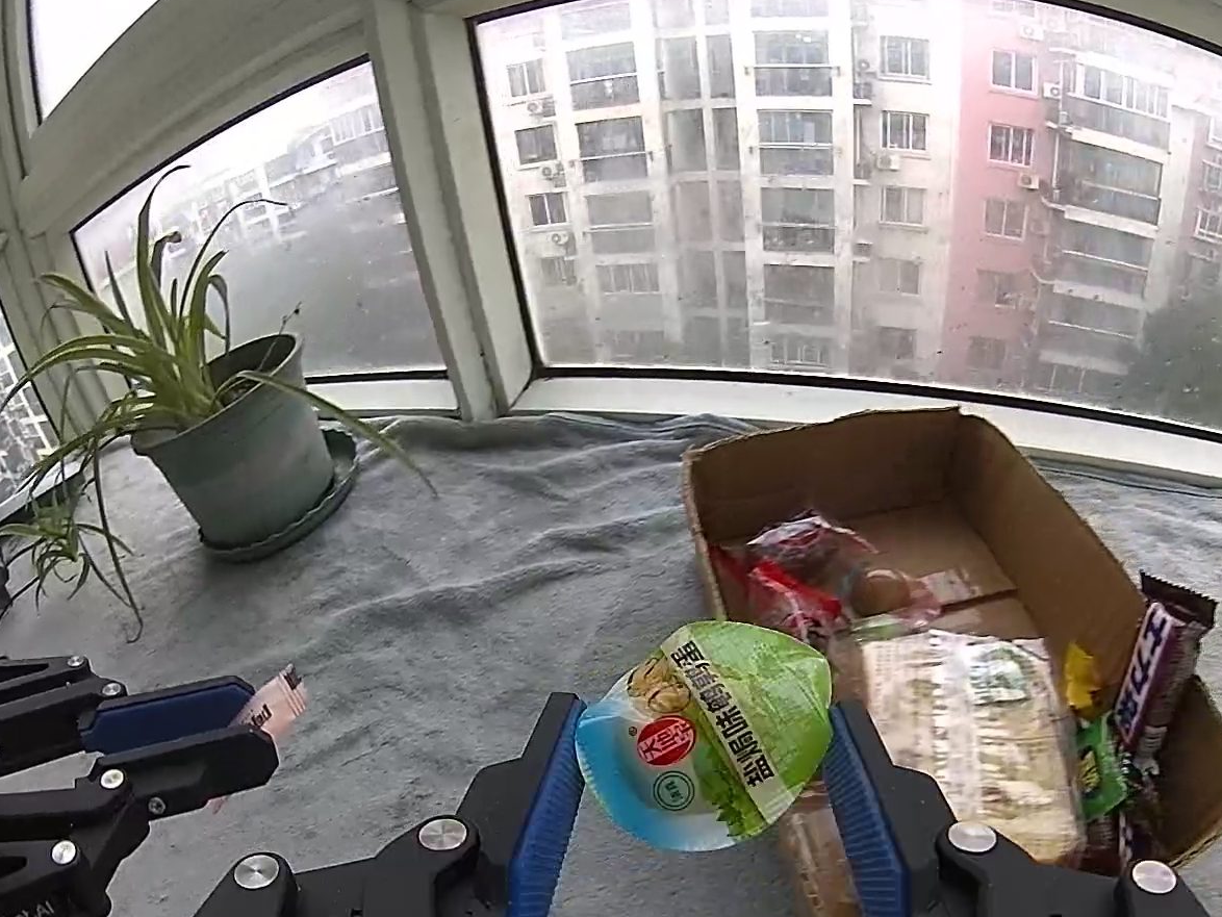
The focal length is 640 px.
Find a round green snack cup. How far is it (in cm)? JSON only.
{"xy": [697, 749], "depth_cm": 10.6}
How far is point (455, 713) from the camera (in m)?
0.285
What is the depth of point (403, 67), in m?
0.280
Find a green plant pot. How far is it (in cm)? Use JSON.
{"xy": [253, 467], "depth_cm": 35.3}
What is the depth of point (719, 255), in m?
0.394
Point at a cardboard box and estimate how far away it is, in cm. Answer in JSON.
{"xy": [935, 487], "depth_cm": 35.8}
